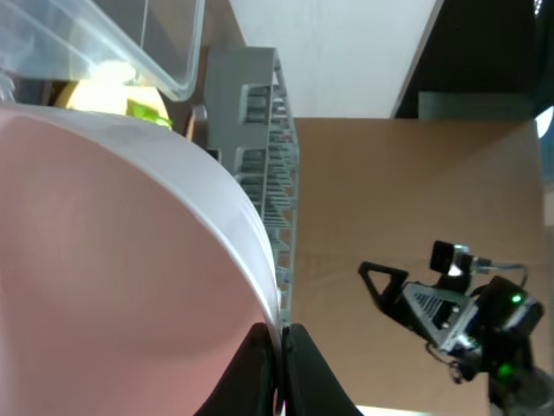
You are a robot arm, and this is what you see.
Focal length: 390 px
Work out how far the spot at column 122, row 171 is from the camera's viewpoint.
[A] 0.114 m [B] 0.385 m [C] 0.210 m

[A]

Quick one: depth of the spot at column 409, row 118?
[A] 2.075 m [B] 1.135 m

[B]

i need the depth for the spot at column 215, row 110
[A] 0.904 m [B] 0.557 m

[B]

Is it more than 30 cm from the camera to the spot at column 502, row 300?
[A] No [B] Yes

[B]

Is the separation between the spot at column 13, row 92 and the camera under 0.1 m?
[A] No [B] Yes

[A]

